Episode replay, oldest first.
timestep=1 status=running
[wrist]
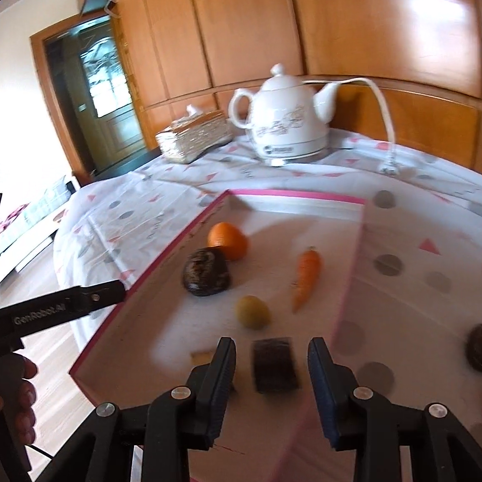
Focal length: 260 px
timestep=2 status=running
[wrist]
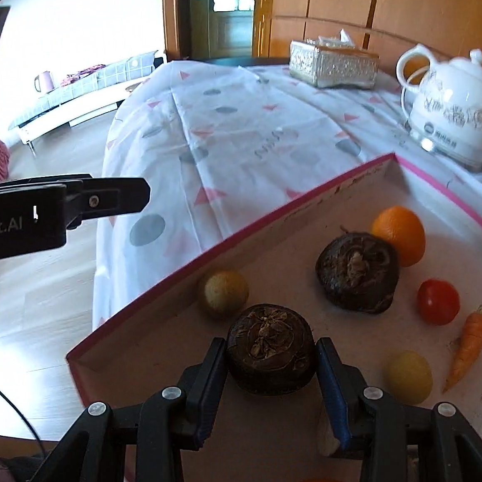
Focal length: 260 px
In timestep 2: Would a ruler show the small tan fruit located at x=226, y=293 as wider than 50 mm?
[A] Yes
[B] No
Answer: B
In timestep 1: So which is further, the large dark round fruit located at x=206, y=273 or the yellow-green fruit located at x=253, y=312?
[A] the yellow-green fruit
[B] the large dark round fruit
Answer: B
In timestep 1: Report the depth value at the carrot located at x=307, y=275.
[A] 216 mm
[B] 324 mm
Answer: A
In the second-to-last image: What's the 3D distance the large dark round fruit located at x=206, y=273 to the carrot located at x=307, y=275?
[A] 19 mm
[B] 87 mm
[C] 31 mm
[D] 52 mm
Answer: B
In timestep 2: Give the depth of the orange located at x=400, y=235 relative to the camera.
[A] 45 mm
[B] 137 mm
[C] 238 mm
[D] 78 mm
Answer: B
